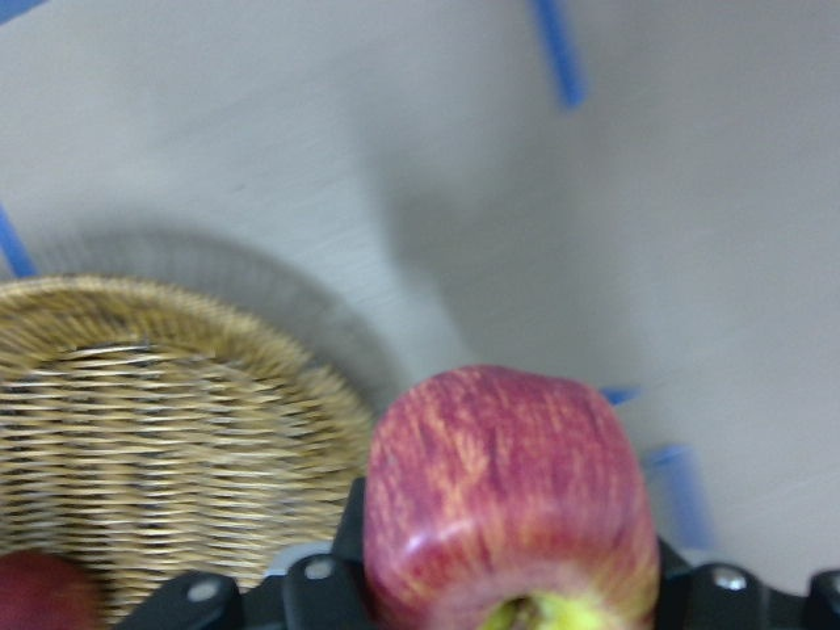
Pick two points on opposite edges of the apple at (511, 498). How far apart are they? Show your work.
Physical size ≈ 5.0 cm
Opposite edges: (366, 498), (647, 498)
Size in the image = 647 − 366 = 281 px
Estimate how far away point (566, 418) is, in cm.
10.8
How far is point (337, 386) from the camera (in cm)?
26.4
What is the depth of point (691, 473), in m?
0.277
